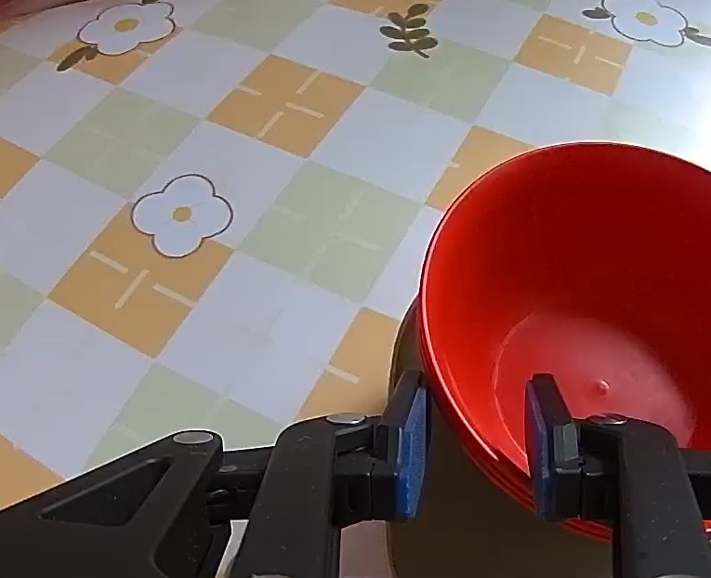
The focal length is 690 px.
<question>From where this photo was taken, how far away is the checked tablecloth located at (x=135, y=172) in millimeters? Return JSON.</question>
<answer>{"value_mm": 299}</answer>
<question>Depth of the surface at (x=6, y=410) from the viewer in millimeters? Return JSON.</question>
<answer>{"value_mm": 237}</answer>
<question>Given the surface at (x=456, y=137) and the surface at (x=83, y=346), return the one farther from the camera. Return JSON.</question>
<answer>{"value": "surface at (x=456, y=137)"}</answer>
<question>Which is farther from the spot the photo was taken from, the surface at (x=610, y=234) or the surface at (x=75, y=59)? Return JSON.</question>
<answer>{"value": "surface at (x=75, y=59)"}</answer>
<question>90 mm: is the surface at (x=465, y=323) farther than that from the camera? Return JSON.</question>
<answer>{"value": true}</answer>
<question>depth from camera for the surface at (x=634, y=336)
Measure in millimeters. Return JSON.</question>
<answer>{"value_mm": 207}</answer>
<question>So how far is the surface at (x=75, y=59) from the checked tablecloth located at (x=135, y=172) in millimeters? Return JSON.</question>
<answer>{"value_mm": 99}</answer>
